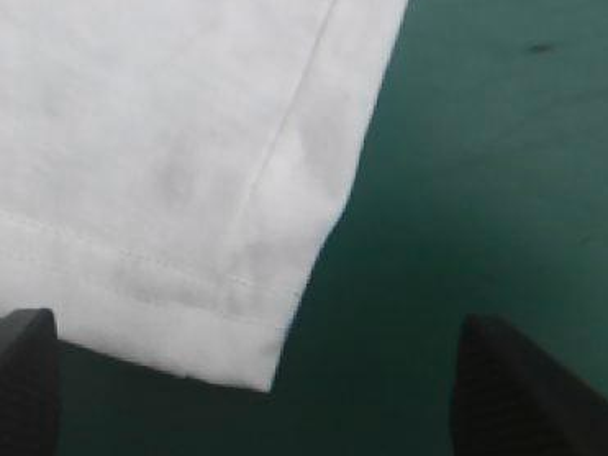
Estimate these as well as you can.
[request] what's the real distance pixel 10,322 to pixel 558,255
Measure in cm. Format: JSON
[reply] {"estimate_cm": 10.0}
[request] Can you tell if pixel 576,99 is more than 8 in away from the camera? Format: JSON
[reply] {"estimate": false}
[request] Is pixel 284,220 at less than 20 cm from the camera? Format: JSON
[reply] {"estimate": true}
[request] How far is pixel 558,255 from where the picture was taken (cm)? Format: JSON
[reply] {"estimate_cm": 15.8}
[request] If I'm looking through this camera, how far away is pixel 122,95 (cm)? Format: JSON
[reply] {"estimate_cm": 14.9}
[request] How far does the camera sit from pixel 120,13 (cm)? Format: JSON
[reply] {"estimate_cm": 14.6}
